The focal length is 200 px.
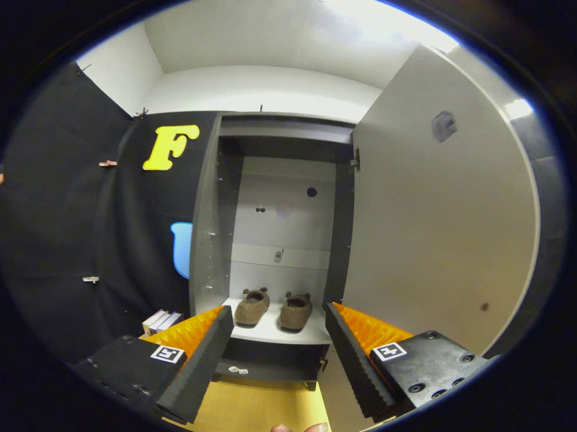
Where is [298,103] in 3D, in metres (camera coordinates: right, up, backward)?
(0.065, 0.772, -0.996)

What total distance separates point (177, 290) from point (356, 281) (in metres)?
0.763

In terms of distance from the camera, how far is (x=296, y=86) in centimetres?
102.1

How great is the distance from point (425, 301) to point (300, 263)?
530 millimetres

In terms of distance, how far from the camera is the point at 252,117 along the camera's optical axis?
1.450ft

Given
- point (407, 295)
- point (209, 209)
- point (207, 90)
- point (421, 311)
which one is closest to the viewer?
point (421, 311)

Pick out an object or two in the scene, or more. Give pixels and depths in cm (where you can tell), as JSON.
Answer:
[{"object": "cabinet door", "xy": [432, 239]}, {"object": "shoe cabinet", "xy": [206, 239], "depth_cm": 44.8}]

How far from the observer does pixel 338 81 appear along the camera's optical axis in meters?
1.081

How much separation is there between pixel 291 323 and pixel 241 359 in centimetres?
39.3

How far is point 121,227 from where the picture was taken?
69.6 cm

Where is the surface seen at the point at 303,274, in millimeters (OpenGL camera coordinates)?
(56, -238, -671)

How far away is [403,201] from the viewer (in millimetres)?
245

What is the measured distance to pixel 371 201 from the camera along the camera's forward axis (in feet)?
1.149

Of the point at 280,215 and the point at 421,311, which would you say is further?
the point at 280,215

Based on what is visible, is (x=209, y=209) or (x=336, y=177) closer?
(x=209, y=209)

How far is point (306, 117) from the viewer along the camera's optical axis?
0.441 m

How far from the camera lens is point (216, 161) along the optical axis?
457 millimetres

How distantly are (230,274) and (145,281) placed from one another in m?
0.467
